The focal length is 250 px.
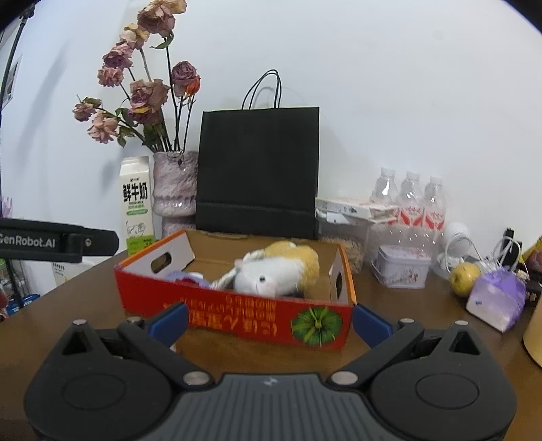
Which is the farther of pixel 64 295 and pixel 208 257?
pixel 208 257

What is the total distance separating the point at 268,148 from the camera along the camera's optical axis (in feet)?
1.52

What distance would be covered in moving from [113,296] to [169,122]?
1.524 feet

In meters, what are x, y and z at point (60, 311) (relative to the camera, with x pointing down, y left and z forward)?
(0.111, 0.351, 0.297)

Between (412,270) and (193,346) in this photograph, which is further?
(412,270)

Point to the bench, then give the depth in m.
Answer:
[68,305], 0.318 m

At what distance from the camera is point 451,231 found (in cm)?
47.1

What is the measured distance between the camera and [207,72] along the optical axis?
1.758 ft

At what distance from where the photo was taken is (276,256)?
12.69 inches

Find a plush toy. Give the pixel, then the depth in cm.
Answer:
[271, 275], 29.5 cm

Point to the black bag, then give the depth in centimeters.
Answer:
(257, 173), 48.1 centimeters

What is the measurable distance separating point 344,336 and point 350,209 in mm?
249

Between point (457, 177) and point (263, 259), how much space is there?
0.53 m

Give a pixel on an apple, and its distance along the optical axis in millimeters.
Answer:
(465, 278), 376 millimeters

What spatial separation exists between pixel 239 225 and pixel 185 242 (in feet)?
0.40

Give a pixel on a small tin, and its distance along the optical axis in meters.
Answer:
(401,270), 0.441 meters

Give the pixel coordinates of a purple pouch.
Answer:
(498,300)

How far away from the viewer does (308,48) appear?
0.47 meters

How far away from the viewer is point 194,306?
0.30 m

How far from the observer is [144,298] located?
1.032ft

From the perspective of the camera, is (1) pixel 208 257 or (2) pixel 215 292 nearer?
(2) pixel 215 292

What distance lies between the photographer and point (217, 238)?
517mm

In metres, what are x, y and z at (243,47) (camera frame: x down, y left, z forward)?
(-0.506, 0.074, 0.497)
